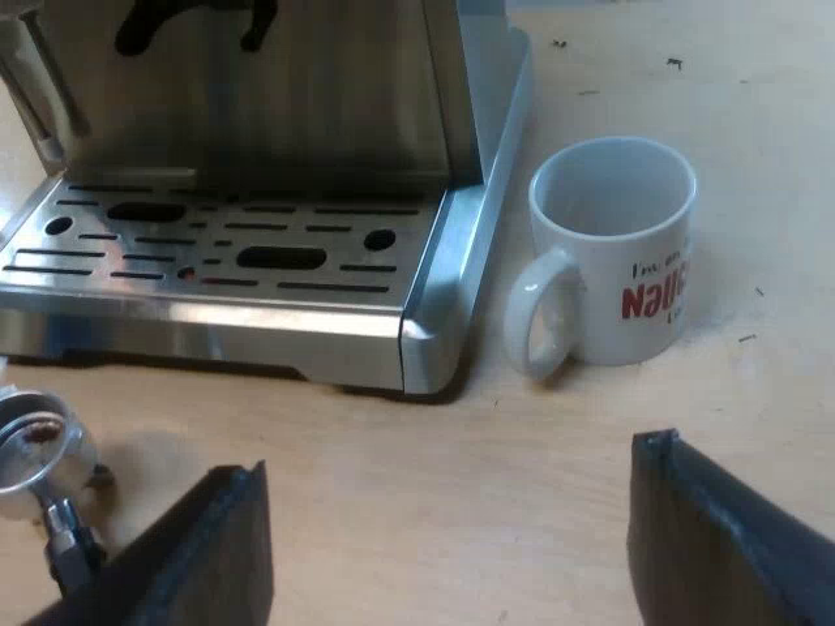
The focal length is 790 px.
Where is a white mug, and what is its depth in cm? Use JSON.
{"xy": [613, 256], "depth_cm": 38.2}
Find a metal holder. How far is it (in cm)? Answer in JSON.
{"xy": [39, 457], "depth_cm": 41.0}
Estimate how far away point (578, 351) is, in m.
0.441
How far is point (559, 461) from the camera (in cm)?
40.8
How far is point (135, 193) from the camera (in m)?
0.535
